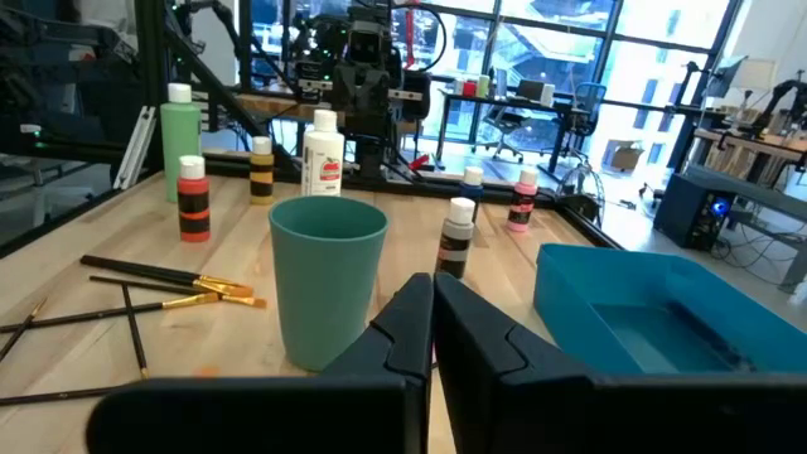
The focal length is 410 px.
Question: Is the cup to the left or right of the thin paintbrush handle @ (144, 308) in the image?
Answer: right

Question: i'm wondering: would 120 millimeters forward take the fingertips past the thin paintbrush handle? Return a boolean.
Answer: false

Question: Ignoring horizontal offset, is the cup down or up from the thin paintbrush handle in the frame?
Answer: up

